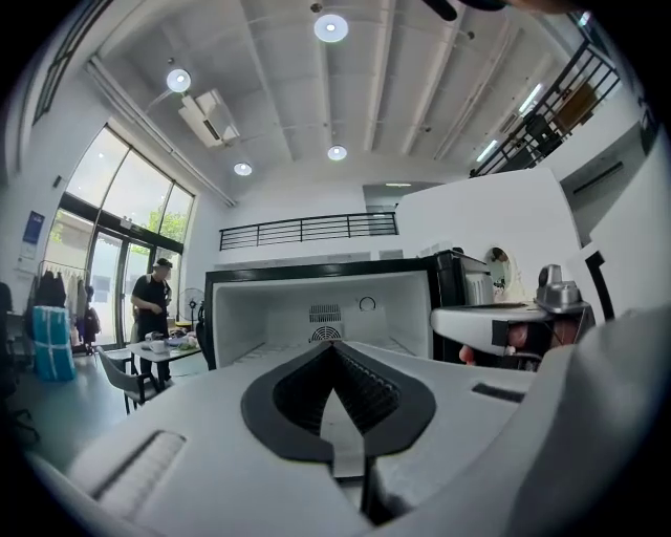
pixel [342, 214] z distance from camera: 4.47 m.
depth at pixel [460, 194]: 2.11 m.
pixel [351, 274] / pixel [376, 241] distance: 4.38 m.
